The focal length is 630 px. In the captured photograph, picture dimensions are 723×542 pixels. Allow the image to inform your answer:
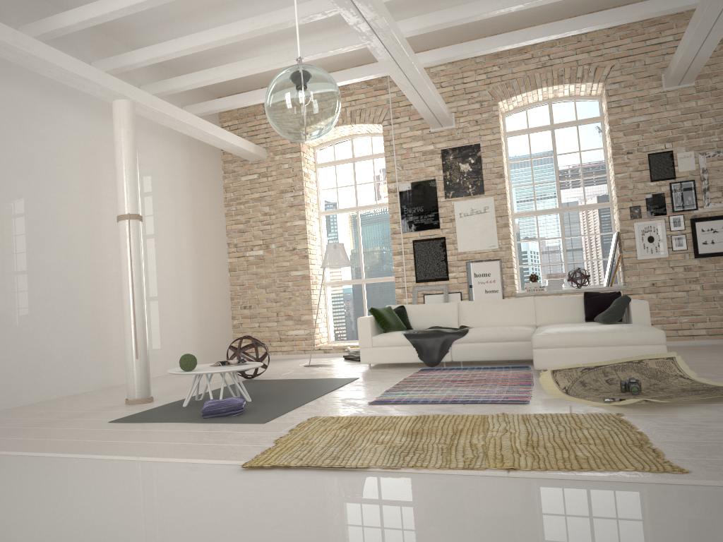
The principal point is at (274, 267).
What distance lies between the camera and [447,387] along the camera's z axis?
19.4 ft

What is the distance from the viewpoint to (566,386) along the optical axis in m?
5.12

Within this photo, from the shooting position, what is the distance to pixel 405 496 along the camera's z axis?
2.80 m

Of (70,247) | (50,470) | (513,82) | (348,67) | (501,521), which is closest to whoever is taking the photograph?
(501,521)

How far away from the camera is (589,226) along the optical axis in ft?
31.3

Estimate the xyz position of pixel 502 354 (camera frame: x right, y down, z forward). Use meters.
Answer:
(2.66, 1.01, 7.35)

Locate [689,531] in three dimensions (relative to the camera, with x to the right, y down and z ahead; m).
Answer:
(1.44, 0.92, 2.19)

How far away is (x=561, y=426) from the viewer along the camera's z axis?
153 inches

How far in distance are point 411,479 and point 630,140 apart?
7642 millimetres

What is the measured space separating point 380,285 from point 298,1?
4.87m

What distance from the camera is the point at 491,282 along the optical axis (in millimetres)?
9430

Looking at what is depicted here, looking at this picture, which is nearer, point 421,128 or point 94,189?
point 94,189

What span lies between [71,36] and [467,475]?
7.27 metres

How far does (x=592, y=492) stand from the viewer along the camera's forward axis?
2677 millimetres

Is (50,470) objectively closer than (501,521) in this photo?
No

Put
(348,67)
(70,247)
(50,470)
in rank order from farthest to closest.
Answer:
(348,67)
(70,247)
(50,470)

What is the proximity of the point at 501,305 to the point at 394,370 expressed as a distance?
5.53 ft

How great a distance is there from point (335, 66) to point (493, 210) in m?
3.50

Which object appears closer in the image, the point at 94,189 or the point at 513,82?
the point at 94,189

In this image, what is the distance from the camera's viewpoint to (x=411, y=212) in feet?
32.6

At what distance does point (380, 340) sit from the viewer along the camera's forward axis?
26.1 feet

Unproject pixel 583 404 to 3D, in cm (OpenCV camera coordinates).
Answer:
(225, 100, 458)

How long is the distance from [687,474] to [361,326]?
5346 mm
